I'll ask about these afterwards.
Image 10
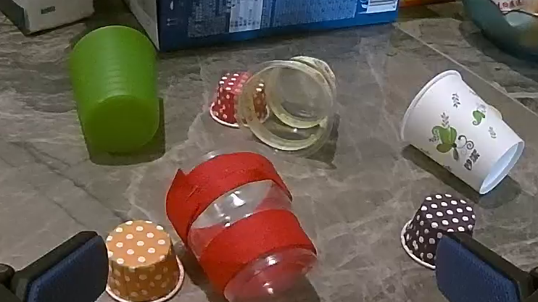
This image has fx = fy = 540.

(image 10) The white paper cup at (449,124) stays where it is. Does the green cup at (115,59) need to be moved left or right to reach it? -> right
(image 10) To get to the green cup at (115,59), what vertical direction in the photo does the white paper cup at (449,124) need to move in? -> up
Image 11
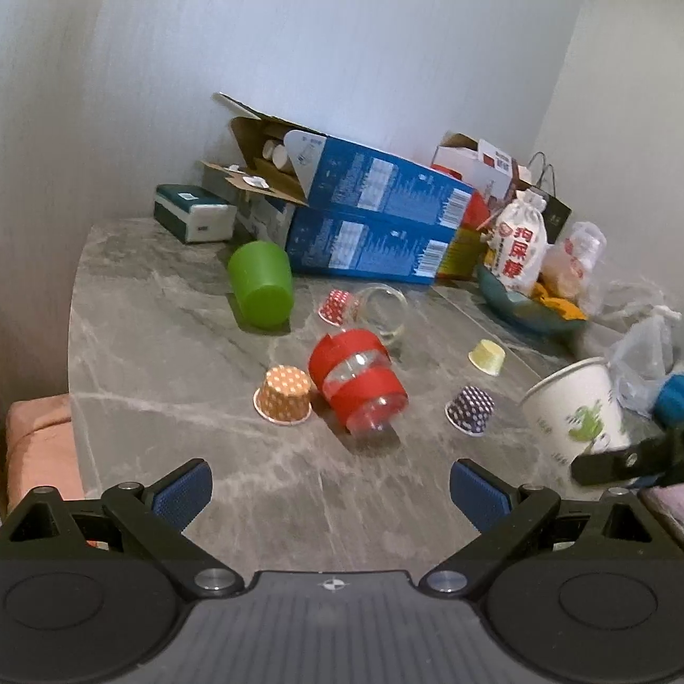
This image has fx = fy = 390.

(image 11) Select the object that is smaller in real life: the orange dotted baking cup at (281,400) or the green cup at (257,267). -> the orange dotted baking cup
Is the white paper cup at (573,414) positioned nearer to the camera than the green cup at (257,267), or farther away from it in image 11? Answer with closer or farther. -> closer
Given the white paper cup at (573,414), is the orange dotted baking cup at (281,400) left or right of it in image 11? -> left
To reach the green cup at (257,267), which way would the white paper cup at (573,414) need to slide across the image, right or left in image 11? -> left
